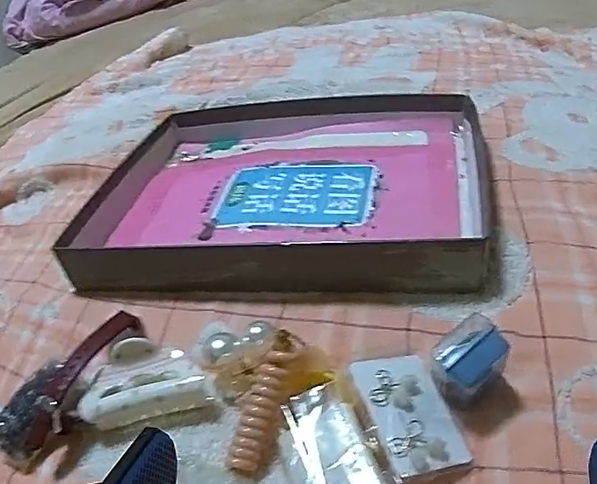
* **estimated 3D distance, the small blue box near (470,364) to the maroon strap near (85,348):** 21.2 centimetres.
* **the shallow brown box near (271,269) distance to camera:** 31.2 centimetres.
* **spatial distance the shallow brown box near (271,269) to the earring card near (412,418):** 13.3 centimetres.
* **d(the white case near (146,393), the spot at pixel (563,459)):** 21.4 centimetres.
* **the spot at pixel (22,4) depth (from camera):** 152.1 centimetres.
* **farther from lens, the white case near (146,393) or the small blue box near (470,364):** The white case.
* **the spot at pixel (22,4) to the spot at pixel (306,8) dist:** 120.1 centimetres.
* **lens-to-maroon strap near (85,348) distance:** 27.7 centimetres.
